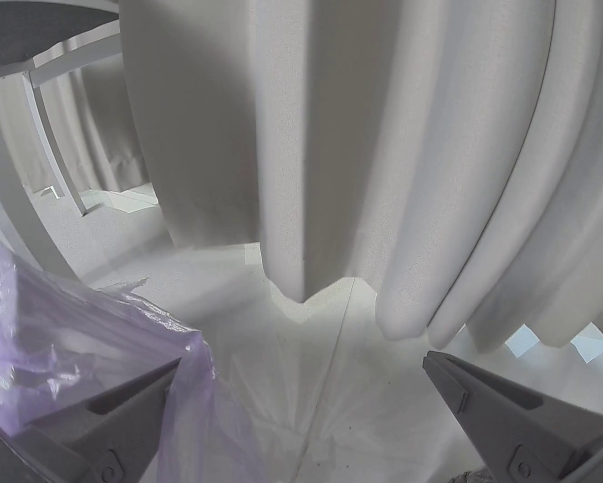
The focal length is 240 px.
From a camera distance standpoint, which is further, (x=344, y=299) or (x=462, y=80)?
(x=344, y=299)

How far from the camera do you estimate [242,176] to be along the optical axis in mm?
316

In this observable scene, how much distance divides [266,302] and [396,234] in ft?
0.662

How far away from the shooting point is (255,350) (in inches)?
10.87

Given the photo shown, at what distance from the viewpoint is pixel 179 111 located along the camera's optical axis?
0.246m

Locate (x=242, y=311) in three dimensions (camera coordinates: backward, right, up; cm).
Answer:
(-32.1, -8.3, -9.8)

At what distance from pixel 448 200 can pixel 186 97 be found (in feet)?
0.964

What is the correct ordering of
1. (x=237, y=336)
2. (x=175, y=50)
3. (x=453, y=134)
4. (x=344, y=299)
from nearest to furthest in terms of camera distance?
(x=453, y=134) → (x=175, y=50) → (x=237, y=336) → (x=344, y=299)

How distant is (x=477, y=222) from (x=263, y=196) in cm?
20.0

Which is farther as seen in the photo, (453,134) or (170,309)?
(170,309)

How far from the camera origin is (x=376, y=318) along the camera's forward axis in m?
0.271

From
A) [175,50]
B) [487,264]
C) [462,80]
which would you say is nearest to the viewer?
[462,80]

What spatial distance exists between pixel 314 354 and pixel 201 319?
16.2 cm

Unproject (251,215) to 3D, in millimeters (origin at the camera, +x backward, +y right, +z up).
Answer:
(-361, -78, 40)

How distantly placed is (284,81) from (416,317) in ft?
0.837

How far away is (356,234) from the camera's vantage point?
28.4 cm

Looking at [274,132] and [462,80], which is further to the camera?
[274,132]

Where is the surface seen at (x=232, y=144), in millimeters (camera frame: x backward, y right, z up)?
(-284, -90, 125)

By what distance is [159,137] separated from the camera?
26.3 centimetres

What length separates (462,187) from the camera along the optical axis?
142 millimetres

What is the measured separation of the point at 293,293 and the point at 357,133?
198 millimetres

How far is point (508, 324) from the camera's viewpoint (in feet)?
0.650

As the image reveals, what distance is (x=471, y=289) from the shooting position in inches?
7.28
